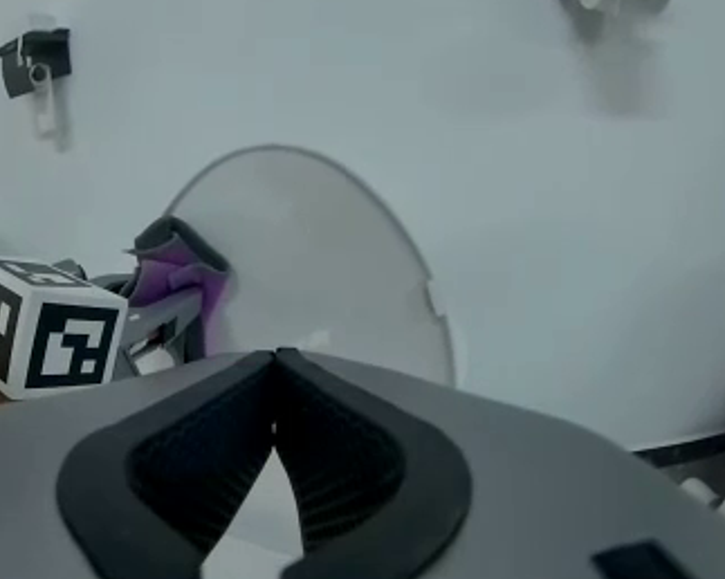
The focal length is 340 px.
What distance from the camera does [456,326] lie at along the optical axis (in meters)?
0.634

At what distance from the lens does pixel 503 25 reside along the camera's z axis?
0.379 m

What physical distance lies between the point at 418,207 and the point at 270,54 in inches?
13.44

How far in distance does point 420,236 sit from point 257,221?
0.331 meters

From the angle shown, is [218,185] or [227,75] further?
[227,75]

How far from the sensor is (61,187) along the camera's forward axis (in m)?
0.623

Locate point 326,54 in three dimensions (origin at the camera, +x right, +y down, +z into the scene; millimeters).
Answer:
(-40, -344, 422)

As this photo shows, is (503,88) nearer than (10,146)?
Yes

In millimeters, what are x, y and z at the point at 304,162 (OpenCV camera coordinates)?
(-45, -102, 259)

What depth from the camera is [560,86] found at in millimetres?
414

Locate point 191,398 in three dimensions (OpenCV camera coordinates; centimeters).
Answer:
(-3.7, 2.7, 7.4)

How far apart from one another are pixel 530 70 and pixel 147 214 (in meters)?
0.756

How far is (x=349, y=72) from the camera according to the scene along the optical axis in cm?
43.4

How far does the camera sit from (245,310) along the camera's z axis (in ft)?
1.081

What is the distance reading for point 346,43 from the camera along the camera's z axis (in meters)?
0.411

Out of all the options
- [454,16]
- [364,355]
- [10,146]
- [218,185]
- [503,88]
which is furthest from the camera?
[10,146]

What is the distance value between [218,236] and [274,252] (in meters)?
0.059

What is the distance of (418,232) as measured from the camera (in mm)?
552

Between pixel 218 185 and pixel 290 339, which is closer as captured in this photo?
pixel 218 185

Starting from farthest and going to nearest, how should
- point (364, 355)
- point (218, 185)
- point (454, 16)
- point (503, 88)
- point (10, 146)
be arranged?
point (10, 146), point (503, 88), point (454, 16), point (364, 355), point (218, 185)

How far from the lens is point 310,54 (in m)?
0.424

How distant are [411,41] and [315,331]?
410 mm

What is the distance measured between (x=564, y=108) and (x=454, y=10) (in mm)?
213
